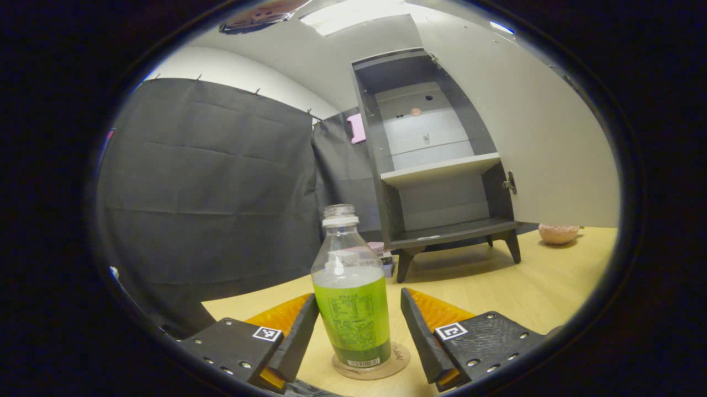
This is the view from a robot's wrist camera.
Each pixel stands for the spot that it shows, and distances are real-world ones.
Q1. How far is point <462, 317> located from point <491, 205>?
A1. 62.0 centimeters

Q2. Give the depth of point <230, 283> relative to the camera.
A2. 68.3 centimeters

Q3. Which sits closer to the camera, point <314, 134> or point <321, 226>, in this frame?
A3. point <321, 226>

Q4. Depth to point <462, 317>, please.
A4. 7.2 centimeters

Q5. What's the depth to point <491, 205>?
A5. 50.2 centimeters

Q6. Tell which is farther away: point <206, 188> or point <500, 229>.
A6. point <206, 188>

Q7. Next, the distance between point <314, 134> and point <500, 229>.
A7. 154.9 centimeters

